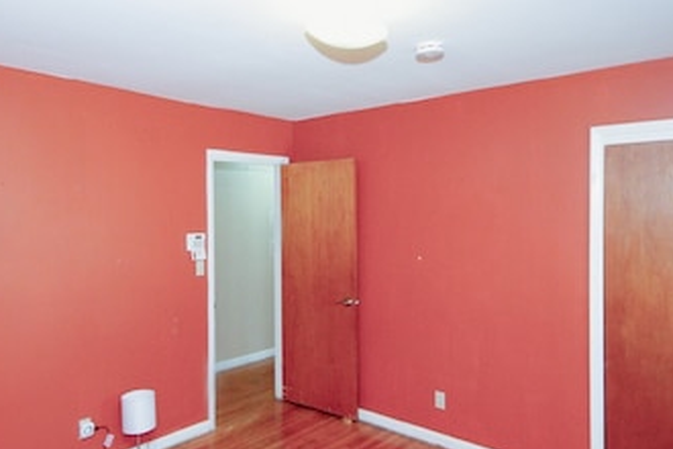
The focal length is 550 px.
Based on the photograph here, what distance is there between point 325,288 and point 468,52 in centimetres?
214

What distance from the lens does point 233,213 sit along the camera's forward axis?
605cm

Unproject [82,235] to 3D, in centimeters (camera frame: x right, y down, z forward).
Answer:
(-153, 8, 323)

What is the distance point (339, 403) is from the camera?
428 cm

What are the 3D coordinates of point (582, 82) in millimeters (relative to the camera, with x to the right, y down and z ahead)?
(1349, -754, 3326)

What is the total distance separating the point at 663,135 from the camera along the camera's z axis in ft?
10.0

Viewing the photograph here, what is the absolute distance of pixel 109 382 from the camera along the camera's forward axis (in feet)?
10.9

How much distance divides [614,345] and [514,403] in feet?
2.29

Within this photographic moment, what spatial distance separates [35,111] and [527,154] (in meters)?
2.84

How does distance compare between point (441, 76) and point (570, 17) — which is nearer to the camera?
point (570, 17)

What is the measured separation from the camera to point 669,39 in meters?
2.81

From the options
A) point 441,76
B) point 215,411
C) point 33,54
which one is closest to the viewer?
point 33,54

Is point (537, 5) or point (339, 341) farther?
point (339, 341)

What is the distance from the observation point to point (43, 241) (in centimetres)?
303

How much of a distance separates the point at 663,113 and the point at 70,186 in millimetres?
3247

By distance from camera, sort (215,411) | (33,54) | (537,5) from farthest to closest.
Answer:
(215,411) > (33,54) > (537,5)

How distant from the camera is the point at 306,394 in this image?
4.52 metres

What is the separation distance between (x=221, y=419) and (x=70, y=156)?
2288 mm

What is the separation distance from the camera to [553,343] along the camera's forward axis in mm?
3334

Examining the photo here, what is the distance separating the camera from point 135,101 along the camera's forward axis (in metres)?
3.58

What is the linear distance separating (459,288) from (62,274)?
8.25 ft

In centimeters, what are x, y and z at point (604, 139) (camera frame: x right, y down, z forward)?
(145, -43, 323)

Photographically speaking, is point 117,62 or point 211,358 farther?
point 211,358
